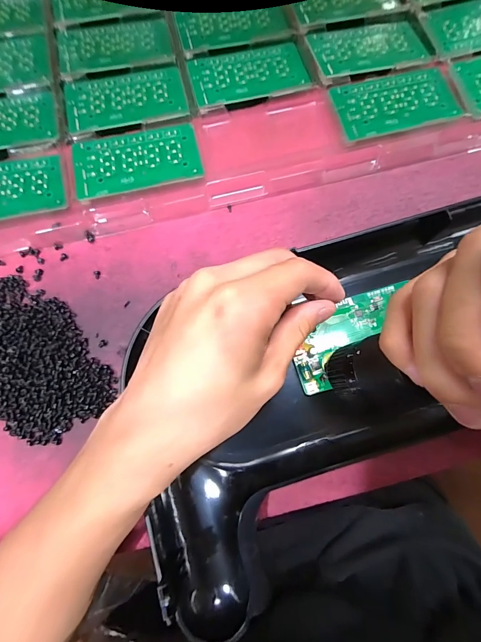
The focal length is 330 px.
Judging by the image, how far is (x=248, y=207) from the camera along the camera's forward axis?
0.278m

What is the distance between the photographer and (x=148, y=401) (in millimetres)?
147

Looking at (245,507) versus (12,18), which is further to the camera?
(12,18)

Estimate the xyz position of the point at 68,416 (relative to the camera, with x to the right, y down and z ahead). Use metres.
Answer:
(-0.124, 0.069, 0.236)

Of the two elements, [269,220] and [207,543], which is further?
[269,220]

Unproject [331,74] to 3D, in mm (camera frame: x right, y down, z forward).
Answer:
(83, -223, 297)

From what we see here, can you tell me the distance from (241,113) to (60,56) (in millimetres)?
183

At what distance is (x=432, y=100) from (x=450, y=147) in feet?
0.156

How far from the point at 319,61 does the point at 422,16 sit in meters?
0.118

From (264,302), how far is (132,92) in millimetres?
281

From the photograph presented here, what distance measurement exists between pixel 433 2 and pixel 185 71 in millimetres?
254

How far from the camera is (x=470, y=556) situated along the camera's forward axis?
36.2 cm

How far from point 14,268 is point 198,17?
298 millimetres

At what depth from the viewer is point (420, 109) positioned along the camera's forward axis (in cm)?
28.9

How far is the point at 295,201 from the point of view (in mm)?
277

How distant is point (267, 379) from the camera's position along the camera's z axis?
15.8 centimetres

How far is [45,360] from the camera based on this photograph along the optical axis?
240mm

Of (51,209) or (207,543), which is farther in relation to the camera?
(51,209)

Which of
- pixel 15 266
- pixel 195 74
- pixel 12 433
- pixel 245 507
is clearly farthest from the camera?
pixel 195 74

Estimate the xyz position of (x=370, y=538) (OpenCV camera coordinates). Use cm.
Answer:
(14.5, 24.3, 36.5)

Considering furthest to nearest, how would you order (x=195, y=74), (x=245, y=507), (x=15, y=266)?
(x=195, y=74), (x=15, y=266), (x=245, y=507)

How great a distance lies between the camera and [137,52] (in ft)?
1.030

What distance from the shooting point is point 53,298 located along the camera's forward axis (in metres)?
0.259
